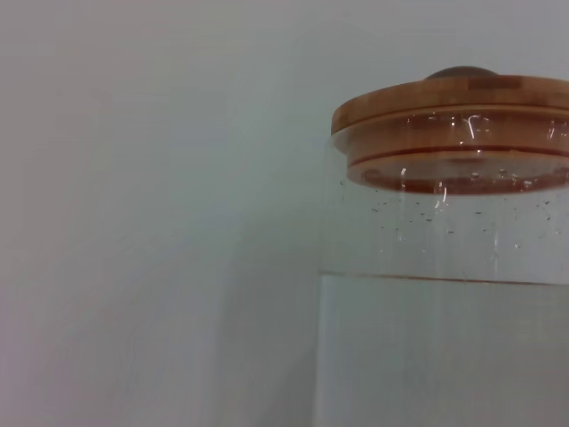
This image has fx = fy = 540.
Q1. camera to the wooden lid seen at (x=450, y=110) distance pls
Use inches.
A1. About 9.5 in.

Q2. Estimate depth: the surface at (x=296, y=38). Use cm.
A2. That's 38.6 cm.

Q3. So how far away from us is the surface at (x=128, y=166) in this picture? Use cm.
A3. Close to 37.5 cm.

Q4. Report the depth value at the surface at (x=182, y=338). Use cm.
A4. It's about 36.5 cm away.

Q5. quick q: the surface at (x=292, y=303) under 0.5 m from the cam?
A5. Yes.

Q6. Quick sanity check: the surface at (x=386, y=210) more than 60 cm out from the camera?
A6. No.

